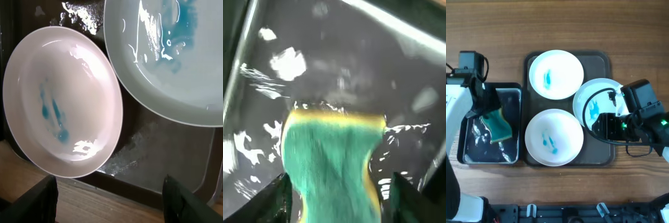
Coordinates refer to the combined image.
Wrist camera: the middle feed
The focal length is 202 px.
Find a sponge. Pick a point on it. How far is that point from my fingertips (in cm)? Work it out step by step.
Where the fingertips would meet: at (339, 183), depth ≈ 9.5 cm
Sponge: at (331, 162), depth ≈ 13.6 cm
Forward = object depth − fingertip depth = 13.6 − 9.5 = 4.1 cm
Right of the fingertips ≈ -0.6 cm
Down from the fingertips ≈ 0.0 cm
Distance = √(forward² + right² + down²) = √(4.1² + (-0.6)² + 0.0²) = 4.1 cm
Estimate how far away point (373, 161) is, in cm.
16.0
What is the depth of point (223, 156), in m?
0.152
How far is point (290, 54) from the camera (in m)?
0.132
